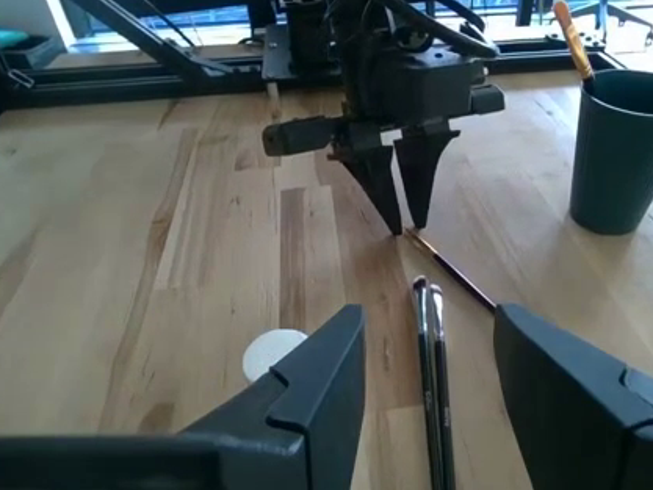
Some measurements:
Query: Estimate the distance from the camera to point (351, 3). [centimetres] Round it. Format: JSON
Result: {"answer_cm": 31}
Query: Please identify which of point (429, 160) and point (69, 227) is nearest the camera. Format: JSON
Result: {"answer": "point (429, 160)"}
Query: Compared with point (566, 432), is point (63, 13) farther from the camera? Format: JSON
Result: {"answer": true}
Query: In the actual world, point (566, 432) is how far from point (69, 227)? [centimetres] Round it. Format: JSON
Result: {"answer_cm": 44}
Query: Point (387, 384): less than 21 cm from camera? Format: JSON
Result: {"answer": false}
Query: Could you estimate how far point (303, 127) is from the camera? [centimetres] Round it. Format: JSON
Result: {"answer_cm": 33}
Query: Estimate, in the real 3D scene, the distance from point (63, 13) to point (351, 3). [centimetres] Round it. Format: JSON
Result: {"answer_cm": 354}
